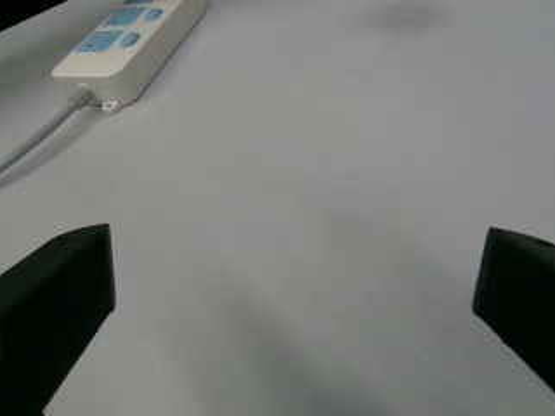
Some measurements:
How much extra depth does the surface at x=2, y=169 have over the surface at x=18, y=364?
about 194 mm

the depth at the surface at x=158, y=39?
about 306 mm

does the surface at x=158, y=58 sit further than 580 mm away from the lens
no

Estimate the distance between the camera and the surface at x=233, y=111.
about 257 mm

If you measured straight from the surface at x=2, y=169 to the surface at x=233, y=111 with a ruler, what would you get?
about 168 mm

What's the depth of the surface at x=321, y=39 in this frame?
about 289 mm

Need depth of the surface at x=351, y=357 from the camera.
about 149 mm

